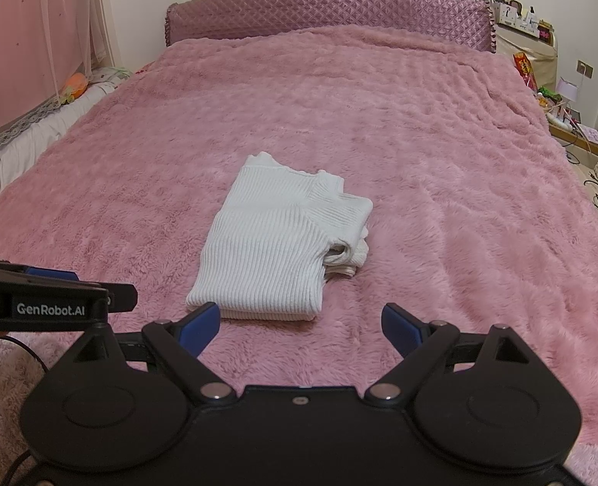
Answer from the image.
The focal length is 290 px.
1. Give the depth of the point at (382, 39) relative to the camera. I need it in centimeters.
113.3cm
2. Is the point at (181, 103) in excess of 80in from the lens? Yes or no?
no
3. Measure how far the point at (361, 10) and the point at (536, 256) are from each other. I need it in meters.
1.546m
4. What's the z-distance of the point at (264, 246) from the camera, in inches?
12.9in
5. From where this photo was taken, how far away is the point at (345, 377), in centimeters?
25.0cm
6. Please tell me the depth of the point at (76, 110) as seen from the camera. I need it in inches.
38.4in
